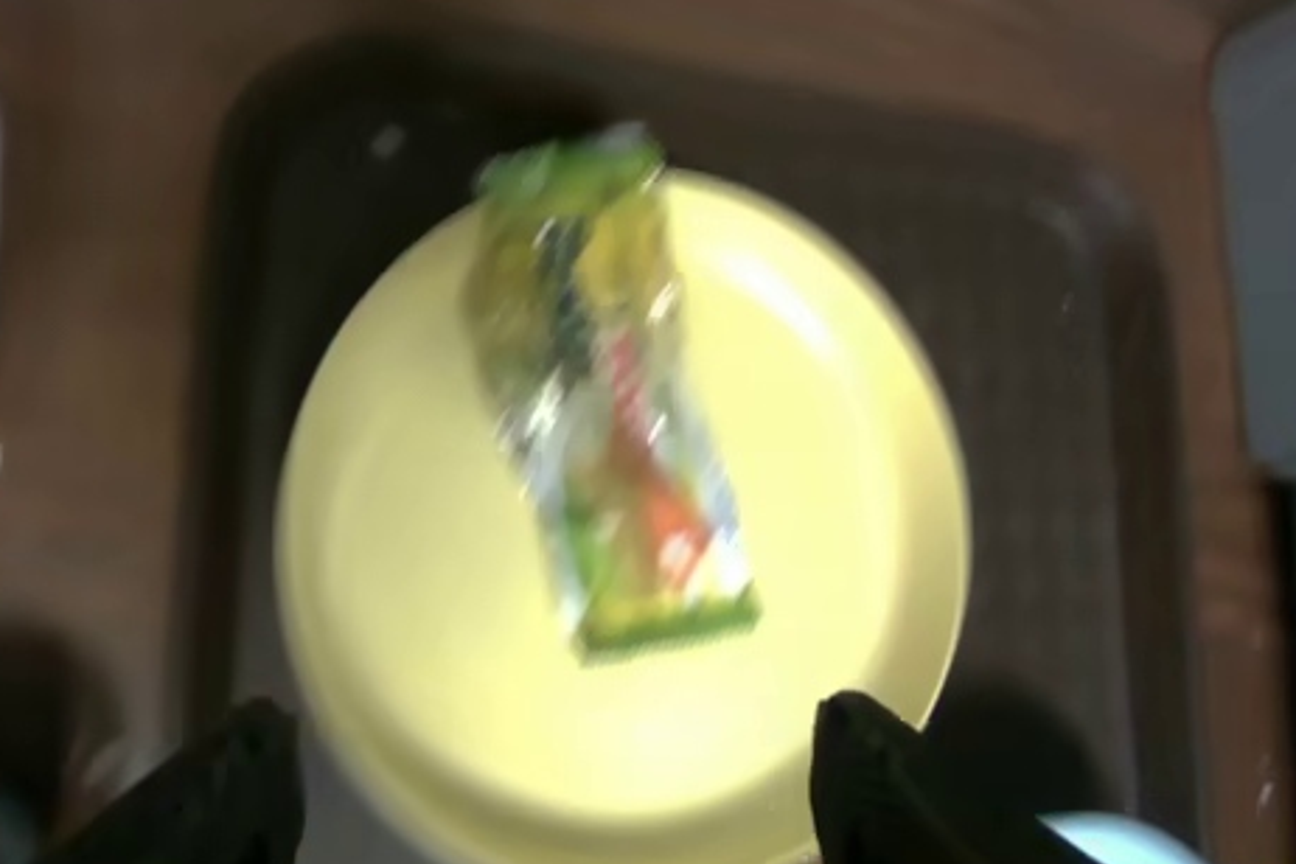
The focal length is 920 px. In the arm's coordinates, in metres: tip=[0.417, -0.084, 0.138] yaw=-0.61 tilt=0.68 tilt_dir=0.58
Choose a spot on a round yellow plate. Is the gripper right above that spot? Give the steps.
Round yellow plate: at (601, 784)
Where the gripper would land: (383, 643)
Error right in the image: about 0.059 m
Error up in the image: about -0.037 m
Image right, in the arm's axes = (cos(yaw), sin(yaw)) = (cos(-0.61), sin(-0.61)) = (0.820, -0.573)
Image up, in the arm's axes = (-sin(yaw), cos(yaw)) = (0.573, 0.820)
Move = error right * image right + error up * image up = 0.059 * (0.820, -0.573) + (-0.037) * (0.573, 0.820) = (0.027, -0.064) m
New position = tip + move = (0.417, -0.084) + (0.027, -0.064) = (0.444, -0.148) m
Length of the move = sqrt(0.027^2 + (-0.064)^2) = 0.069 m
Lined up (within 0.02 m)? 0.069 >= 0.02, so no
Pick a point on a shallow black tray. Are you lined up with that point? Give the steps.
Shallow black tray: at (986, 225)
Where the gripper would land: (383, 643)
Error right in the image: about 0.191 m
Error up in the image: about 0.132 m
Image right, in the arm's axes = (cos(yaw), sin(yaw)) = (cos(-0.61), sin(-0.61)) = (0.820, -0.573)
Image up, in the arm's axes = (-sin(yaw), cos(yaw)) = (0.573, 0.820)
Move = error right * image right + error up * image up = 0.191 * (0.820, -0.573) + 0.132 * (0.573, 0.820) = (0.232, -0.001) m
New position = tip + move = (0.417, -0.084) + (0.232, -0.001) = (0.649, -0.085) m
Length of the move = sqrt(0.232^2 + (-0.001)^2) = 0.232 m
Lined up (within 0.02 m)? 0.232 >= 0.02, so no
